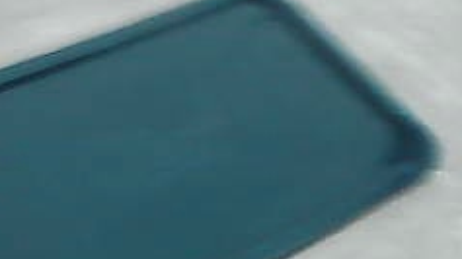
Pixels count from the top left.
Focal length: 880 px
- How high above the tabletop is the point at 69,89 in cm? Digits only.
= 0.0
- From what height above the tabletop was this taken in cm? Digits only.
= 34.4
